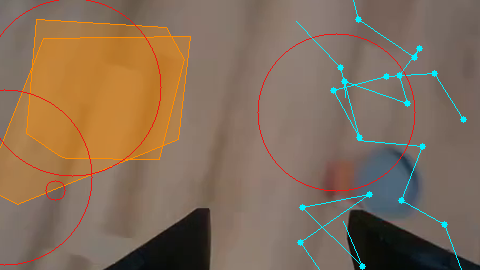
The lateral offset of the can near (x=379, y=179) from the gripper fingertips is 4.0 in right.
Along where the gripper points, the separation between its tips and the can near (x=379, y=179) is 7.6 in.
